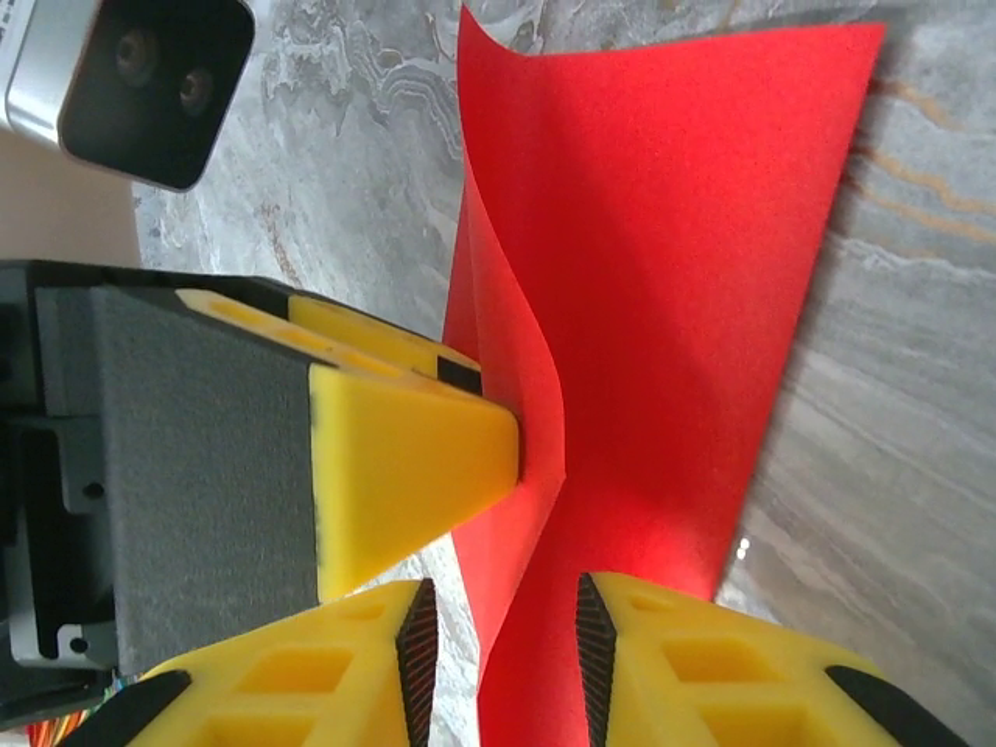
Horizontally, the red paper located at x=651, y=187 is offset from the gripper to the right.
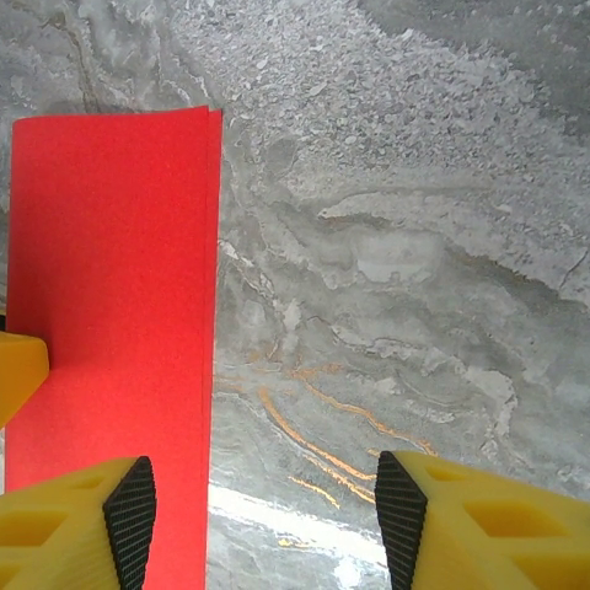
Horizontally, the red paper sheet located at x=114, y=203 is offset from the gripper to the left.
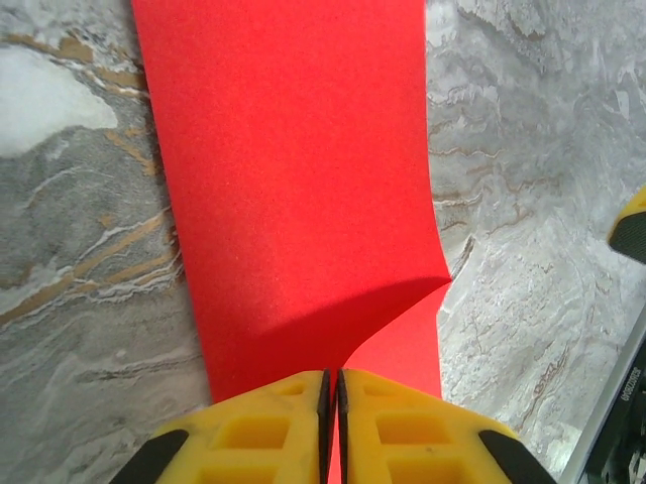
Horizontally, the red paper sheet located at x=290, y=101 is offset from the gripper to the left.
